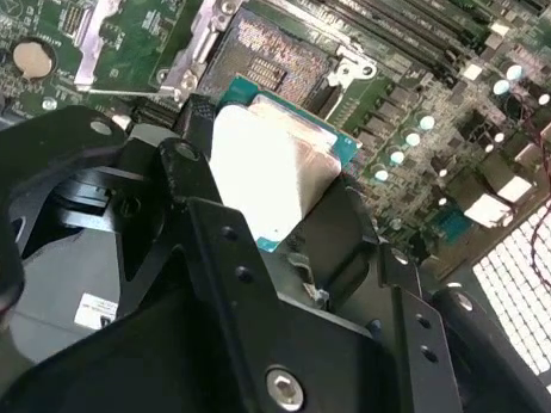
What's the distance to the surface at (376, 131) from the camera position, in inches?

That's 10.8 inches.

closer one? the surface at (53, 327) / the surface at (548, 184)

The surface at (53, 327) is closer to the camera.

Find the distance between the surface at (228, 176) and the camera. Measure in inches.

5.7 inches or so.

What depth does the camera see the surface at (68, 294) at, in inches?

Close to 7.9 inches.

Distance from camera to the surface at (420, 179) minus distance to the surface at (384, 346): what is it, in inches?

Around 8.3 inches deeper.

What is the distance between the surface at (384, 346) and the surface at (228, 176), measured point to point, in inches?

That's roughly 2.9 inches.

